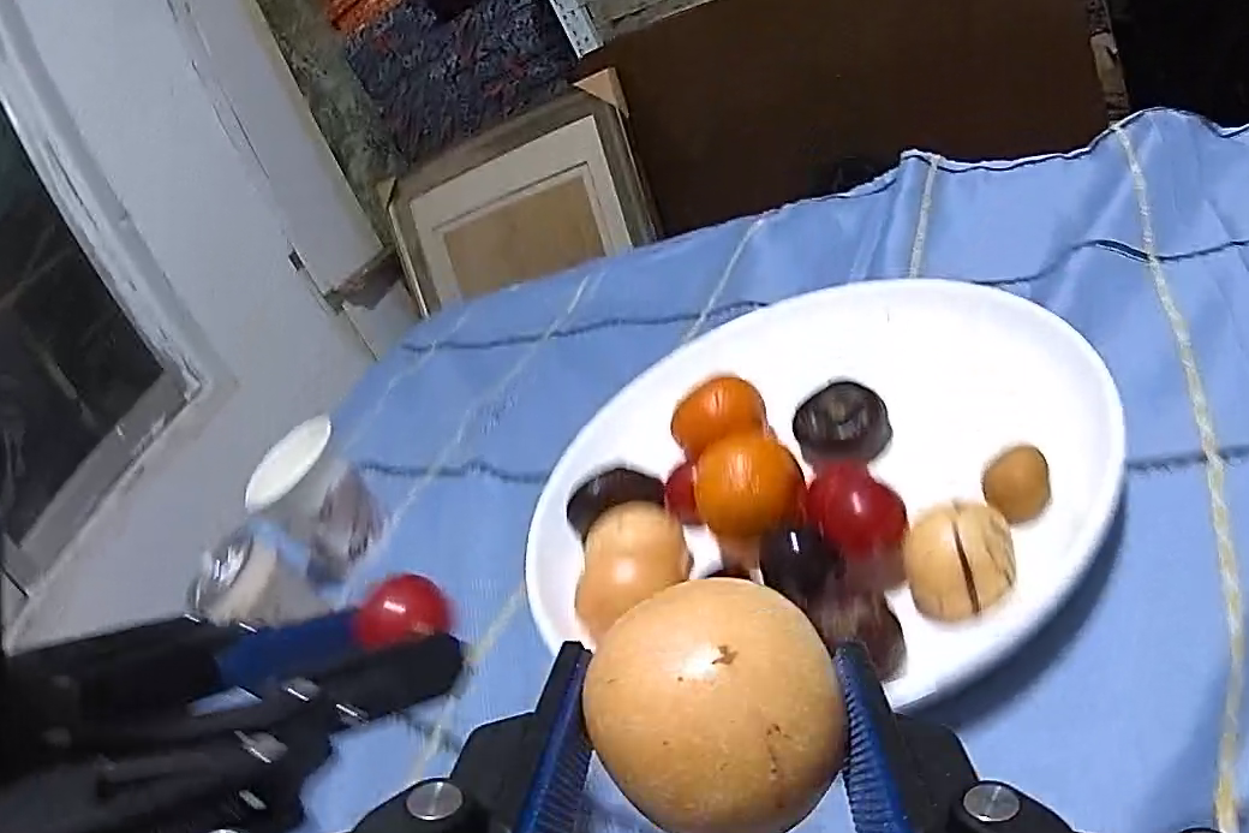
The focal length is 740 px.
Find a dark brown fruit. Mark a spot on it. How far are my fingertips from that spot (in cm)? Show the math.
Where the fingertips would meet: at (722, 679), depth ≈ 12.9 cm
Dark brown fruit: at (621, 483), depth ≈ 31.8 cm
Ahead = object depth - fingertip depth = 31.8 - 12.9 = 18.9 cm
Right of the fingertips ≈ -4.2 cm
Down from the fingertips ≈ -3.3 cm
Distance = √(ahead² + right² + down²) = √(18.9² + (-4.2)² + (-3.3)²) = 19.6 cm
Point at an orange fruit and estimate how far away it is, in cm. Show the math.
Position in the image: (721, 408)
Edge pixels: (671, 433), (758, 392)
Size in pixels = √((758 - 671)² + (433 - 392)²) = 96 px
Physical size ≈ 4.4 cm
Depth = focal length × physical size / size in pixels = 740 × 4.4 / 96 = 33.9 cm
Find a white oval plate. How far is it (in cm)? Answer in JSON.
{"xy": [974, 369], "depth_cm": 33.3}
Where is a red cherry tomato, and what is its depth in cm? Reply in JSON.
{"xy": [407, 608], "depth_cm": 18.2}
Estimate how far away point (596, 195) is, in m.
1.326
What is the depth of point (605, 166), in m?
1.289
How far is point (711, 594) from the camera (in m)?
0.104
